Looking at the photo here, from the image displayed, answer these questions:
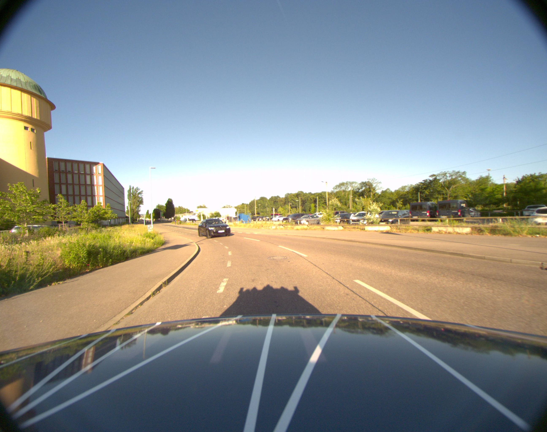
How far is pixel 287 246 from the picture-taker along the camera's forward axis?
34.2ft

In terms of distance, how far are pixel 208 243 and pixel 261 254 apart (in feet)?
22.8

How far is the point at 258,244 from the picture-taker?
38.2 feet

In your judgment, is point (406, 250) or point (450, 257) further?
point (406, 250)

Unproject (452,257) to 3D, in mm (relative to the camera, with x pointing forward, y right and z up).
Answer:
(6547, 6080, -1328)

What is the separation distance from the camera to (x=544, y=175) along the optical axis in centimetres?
7538

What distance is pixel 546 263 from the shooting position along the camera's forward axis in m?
5.35

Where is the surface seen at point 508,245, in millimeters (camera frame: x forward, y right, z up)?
(7946, 9667, -1109)

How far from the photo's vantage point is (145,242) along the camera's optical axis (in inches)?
410

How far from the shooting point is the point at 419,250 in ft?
25.6

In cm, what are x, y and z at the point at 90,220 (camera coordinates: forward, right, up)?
(3384, -3248, -34)

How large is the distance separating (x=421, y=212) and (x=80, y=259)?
29.4m

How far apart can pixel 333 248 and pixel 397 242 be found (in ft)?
11.2

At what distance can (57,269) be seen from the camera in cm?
557

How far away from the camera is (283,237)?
1551 centimetres

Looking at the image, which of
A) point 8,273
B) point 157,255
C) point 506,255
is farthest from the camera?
point 157,255

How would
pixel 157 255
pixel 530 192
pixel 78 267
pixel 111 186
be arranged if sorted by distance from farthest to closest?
pixel 111 186, pixel 530 192, pixel 157 255, pixel 78 267

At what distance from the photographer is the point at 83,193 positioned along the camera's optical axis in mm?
60151

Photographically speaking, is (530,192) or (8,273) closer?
(8,273)

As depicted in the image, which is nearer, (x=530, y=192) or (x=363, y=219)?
(x=363, y=219)

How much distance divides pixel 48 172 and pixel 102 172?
14015mm

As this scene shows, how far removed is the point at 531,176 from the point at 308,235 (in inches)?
4803

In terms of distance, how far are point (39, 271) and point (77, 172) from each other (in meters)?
78.9
